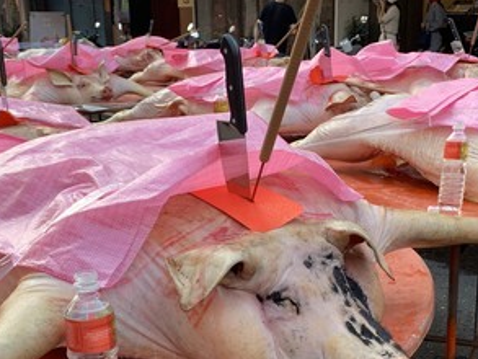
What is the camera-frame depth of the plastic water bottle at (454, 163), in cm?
267.6
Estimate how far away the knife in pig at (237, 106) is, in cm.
155.5
